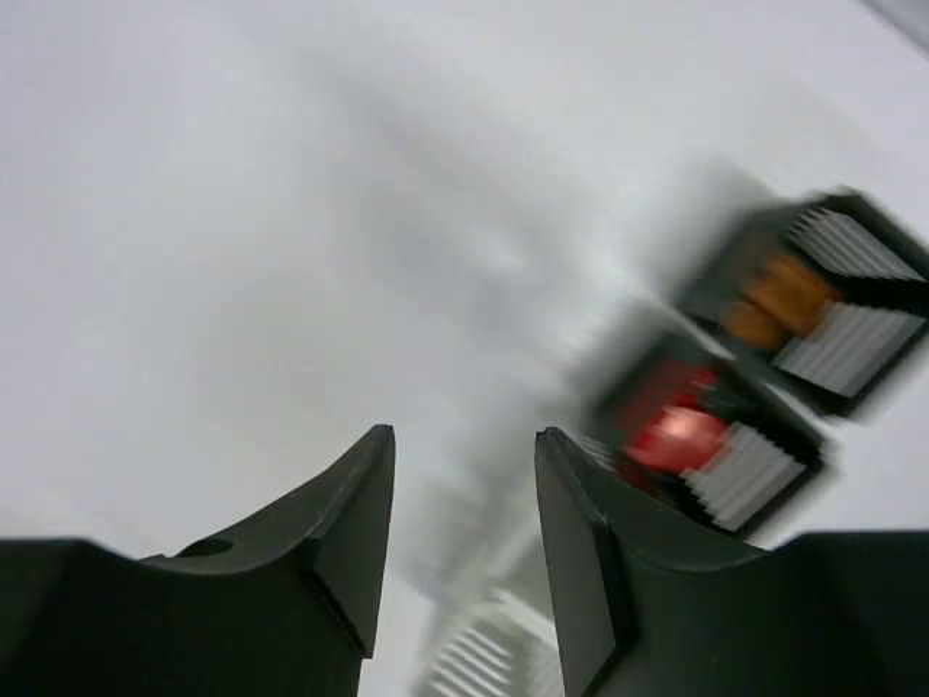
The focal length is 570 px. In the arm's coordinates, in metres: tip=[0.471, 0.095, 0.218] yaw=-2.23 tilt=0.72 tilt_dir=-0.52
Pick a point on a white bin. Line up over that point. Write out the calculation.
White bin: pixel (492, 639)
Going straight down, the gripper lands at: (509, 337)
Gap right in the picture ≈ -0.010 m
Gap up in the picture ≈ -0.212 m
Picture right, in the arm's axes = (cos(yaw), sin(yaw)) = (cos(-2.23), sin(-2.23)) = (-0.612, -0.790)
Picture up, in the arm's axes = (-sin(yaw), cos(yaw)) = (0.790, -0.612)
Move = gap right × picture right + gap up × picture up = -0.010 × (-0.612, -0.790) + (-0.212) × (0.790, -0.612) = (-0.161, 0.138) m
Goal = tip + move = (0.471, 0.095) + (-0.161, 0.138) = (0.310, 0.233) m
Length of the move = √((-0.161)² + 0.138²) = 0.212 m
Already lined up (within 0.02 m)? 0.212 ≥ 0.02, so no
